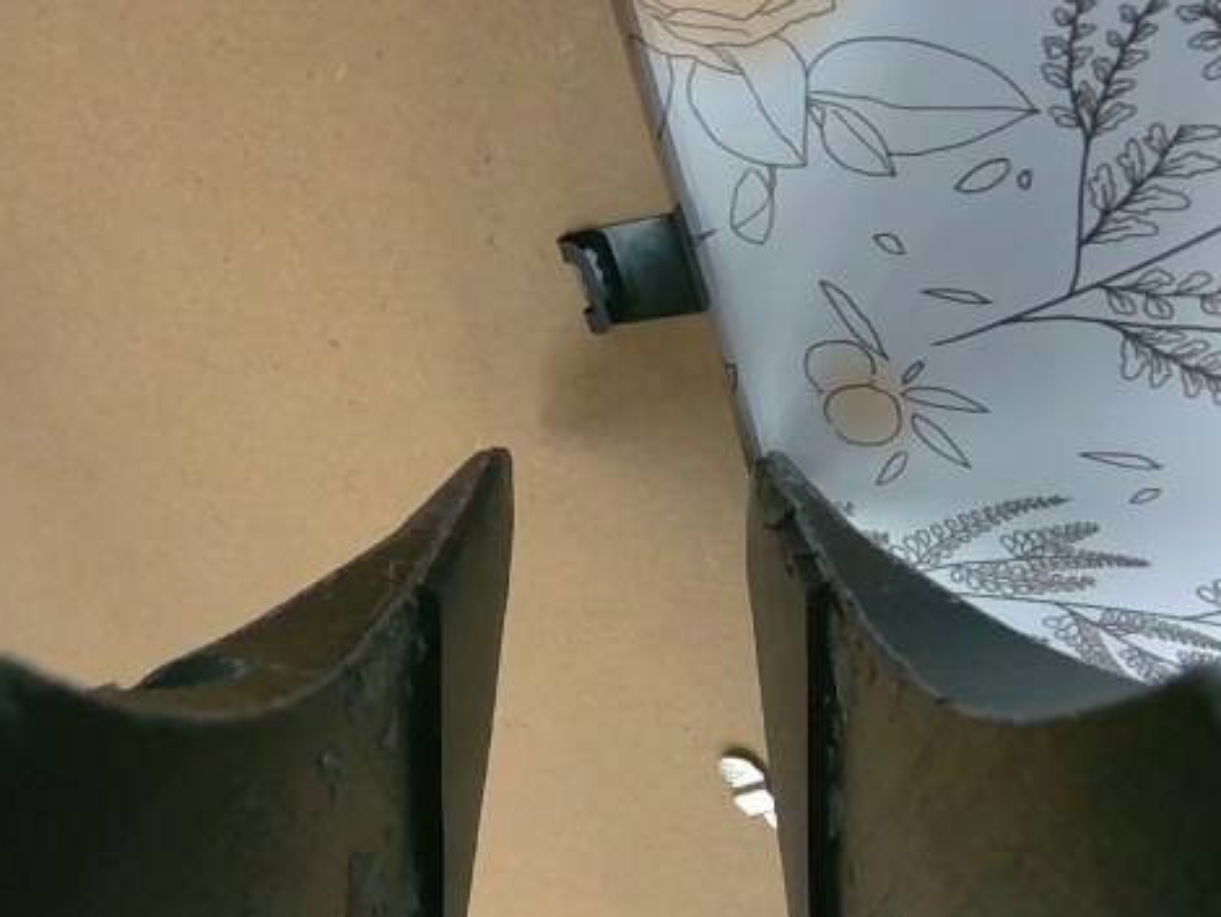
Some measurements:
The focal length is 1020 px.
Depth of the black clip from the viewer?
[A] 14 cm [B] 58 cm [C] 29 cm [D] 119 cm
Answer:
A
